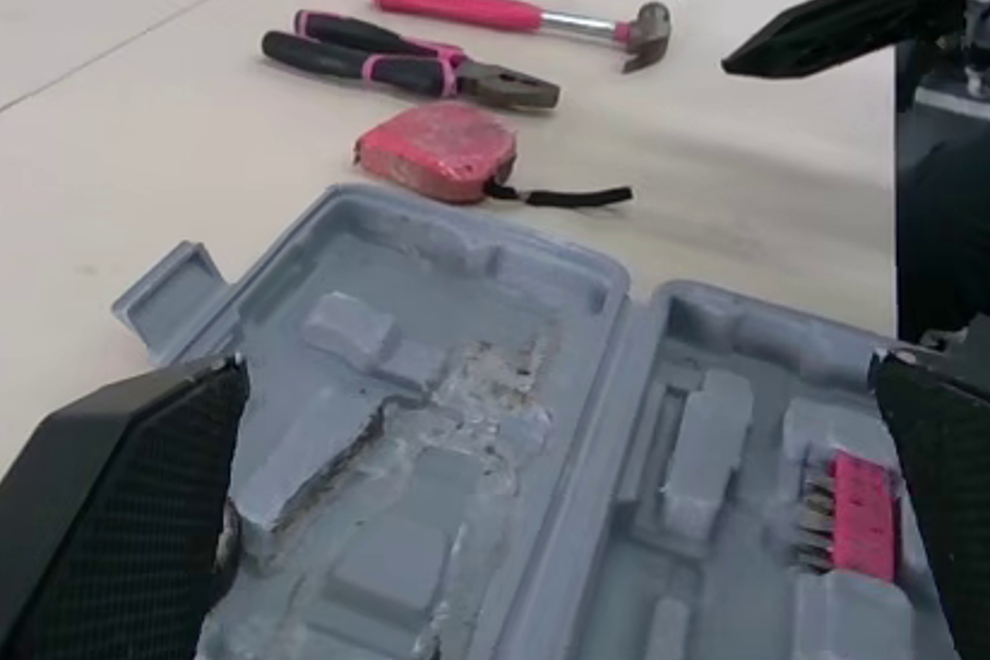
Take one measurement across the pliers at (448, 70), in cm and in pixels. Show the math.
Physical size ~ 15.1 cm
Opposite edges: (269, 33), (559, 93)
Apparent size = sqrt((559 - 269)**2 + (93 - 33)**2) = 296 px
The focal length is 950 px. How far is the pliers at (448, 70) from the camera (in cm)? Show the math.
Distance = focal length * physical size / apparent size = 950 * 15.1 / 296 = 48.5 cm
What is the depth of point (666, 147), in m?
0.47
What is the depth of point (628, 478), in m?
0.26
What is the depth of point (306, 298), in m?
0.32
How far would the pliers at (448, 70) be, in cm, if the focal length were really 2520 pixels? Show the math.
Distance = focal length * physical size / apparent size = 2520 * 15.1 / 296 = 128.6 cm
